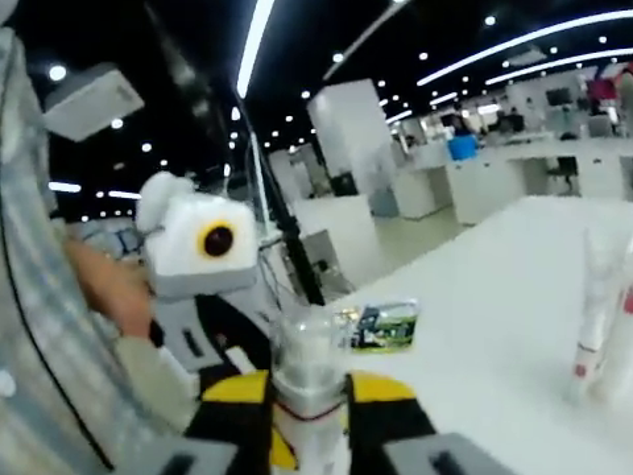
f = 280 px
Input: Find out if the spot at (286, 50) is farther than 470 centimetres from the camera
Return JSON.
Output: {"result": false}
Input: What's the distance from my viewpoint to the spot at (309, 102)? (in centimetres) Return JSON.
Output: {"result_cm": 489.8}
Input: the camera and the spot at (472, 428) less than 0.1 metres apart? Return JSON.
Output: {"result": false}
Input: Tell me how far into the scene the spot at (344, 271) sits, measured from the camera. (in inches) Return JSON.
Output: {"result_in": 85.4}
